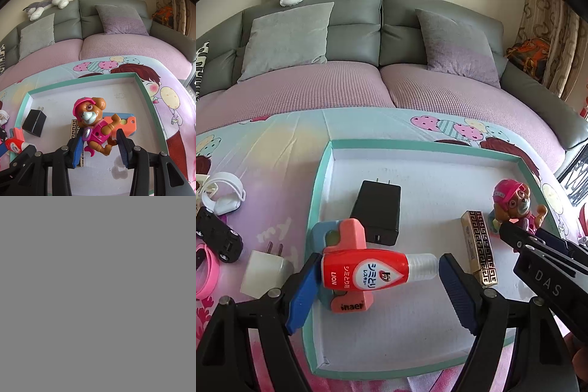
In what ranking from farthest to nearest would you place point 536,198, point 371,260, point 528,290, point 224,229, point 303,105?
1. point 303,105
2. point 536,198
3. point 528,290
4. point 224,229
5. point 371,260

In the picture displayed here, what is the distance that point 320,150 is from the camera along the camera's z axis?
23.4cm

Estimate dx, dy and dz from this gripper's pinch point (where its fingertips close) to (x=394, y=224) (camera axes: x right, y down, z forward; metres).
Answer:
(0.010, -0.020, 0.020)

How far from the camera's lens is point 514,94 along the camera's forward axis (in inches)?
29.20

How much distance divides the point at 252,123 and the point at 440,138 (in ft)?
1.169

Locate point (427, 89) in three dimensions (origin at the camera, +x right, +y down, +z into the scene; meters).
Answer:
(0.104, -0.303, 0.457)

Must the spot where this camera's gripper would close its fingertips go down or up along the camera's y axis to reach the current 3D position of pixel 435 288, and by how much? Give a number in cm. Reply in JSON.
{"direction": "down", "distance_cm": 3.9}

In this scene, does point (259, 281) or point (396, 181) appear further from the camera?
point (396, 181)

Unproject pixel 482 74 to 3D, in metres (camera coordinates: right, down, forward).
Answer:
(0.434, -0.574, 0.658)

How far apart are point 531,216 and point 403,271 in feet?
0.447

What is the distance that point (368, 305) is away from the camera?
0.117m

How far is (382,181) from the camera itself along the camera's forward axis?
0.694ft

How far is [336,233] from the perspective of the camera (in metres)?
0.121

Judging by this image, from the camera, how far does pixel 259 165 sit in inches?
8.10

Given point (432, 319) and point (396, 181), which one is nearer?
point (432, 319)

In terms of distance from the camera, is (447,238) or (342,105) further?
(342,105)

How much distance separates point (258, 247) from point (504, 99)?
86.0cm

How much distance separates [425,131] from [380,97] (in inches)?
7.85

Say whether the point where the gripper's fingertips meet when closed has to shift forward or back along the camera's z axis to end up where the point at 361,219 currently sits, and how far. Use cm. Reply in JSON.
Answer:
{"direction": "forward", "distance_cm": 2.0}

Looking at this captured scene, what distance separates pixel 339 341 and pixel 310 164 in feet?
0.658

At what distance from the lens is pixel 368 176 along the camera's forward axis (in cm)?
21.4

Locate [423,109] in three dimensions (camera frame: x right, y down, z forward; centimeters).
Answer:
(7.9, -21.5, 41.9)

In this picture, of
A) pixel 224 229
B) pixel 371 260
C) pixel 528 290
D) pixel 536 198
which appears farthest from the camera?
pixel 536 198

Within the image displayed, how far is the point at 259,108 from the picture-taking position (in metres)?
0.329

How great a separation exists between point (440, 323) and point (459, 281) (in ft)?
0.268

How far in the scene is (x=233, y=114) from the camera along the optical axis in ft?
1.029

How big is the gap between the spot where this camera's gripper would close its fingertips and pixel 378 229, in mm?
24
